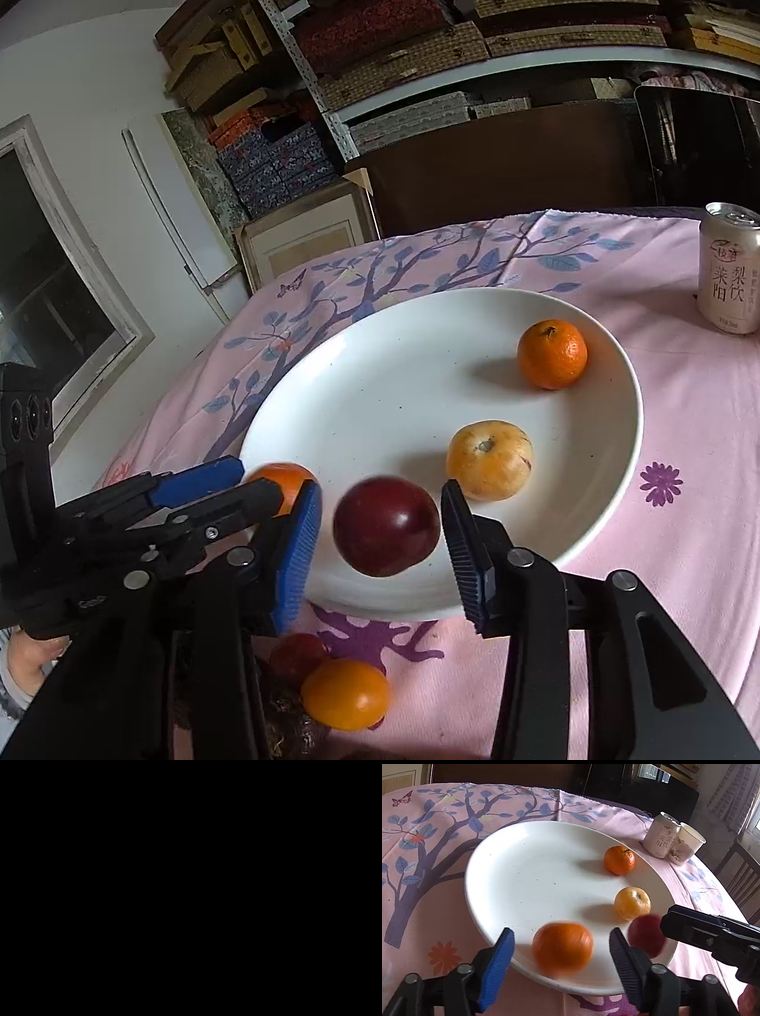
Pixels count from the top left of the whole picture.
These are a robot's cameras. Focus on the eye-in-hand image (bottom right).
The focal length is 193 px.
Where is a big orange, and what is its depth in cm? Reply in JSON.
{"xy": [562, 949], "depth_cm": 12.5}
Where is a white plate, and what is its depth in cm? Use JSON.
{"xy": [532, 872], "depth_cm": 23.7}
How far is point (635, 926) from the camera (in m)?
0.151
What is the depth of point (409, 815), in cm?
26.6
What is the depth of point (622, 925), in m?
0.213
